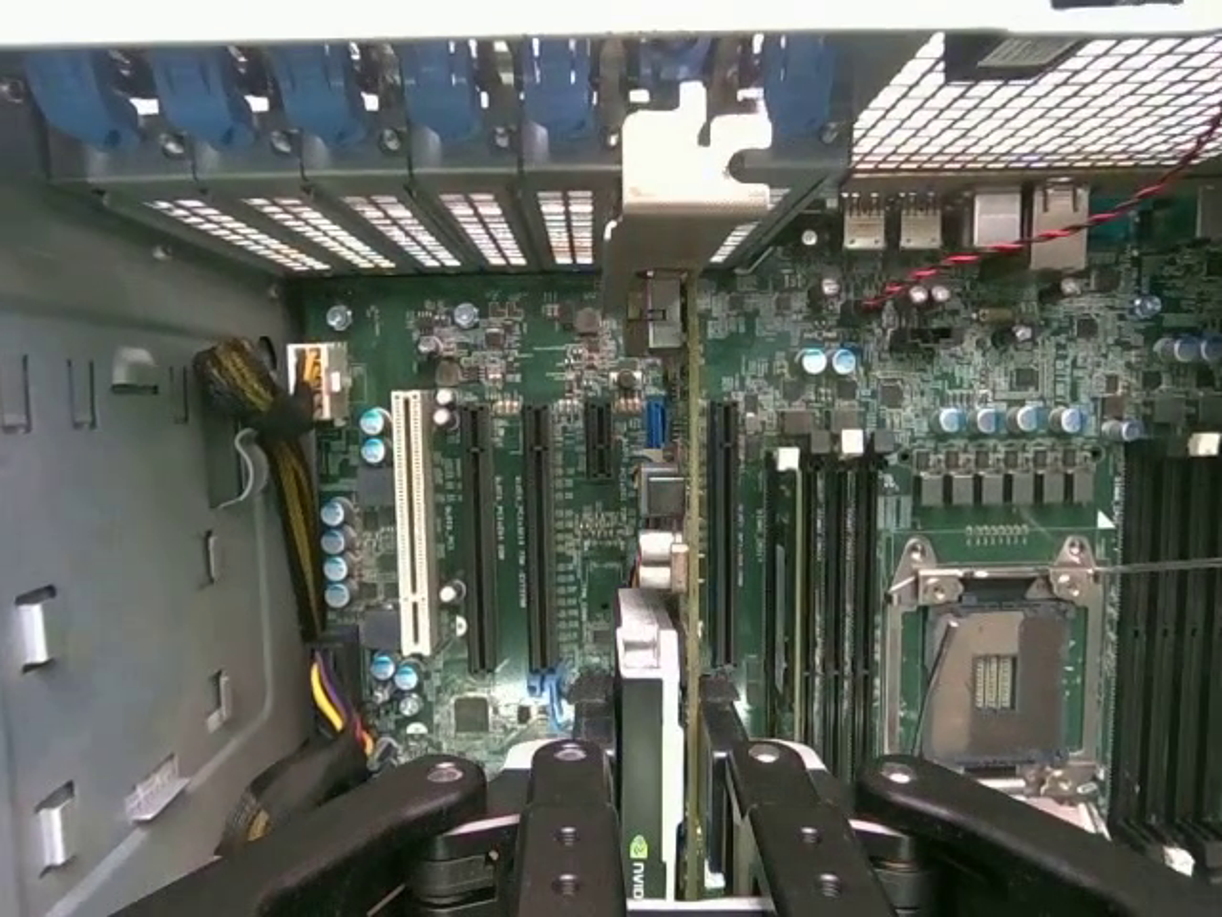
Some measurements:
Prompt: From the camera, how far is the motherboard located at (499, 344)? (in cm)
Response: Its depth is about 24.9 cm.

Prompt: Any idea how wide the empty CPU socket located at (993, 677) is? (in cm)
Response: Probably around 4.6 cm.

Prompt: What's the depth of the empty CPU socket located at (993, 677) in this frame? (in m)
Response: Its depth is about 0.261 m.

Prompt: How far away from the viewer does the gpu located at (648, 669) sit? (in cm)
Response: That's 13.5 cm.

